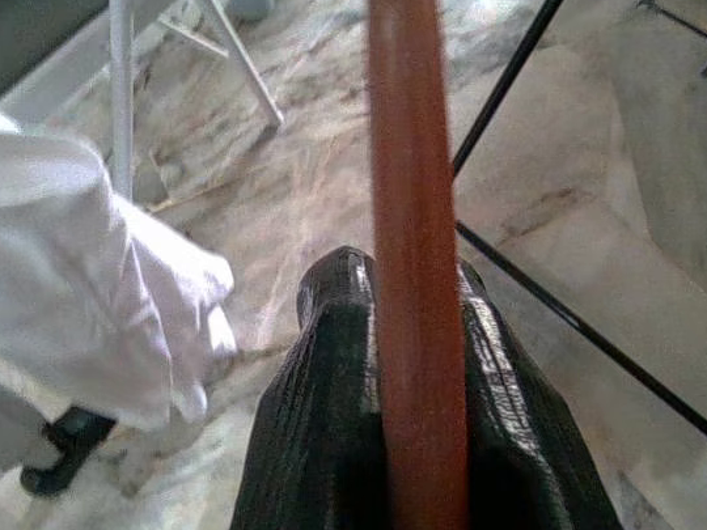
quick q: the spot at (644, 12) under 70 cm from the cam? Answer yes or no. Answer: No
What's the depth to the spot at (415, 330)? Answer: 5.6 cm
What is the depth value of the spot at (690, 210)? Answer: 87.9 cm
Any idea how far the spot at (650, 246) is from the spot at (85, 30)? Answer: 84.4 cm
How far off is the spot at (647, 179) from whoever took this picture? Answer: 89.6 cm
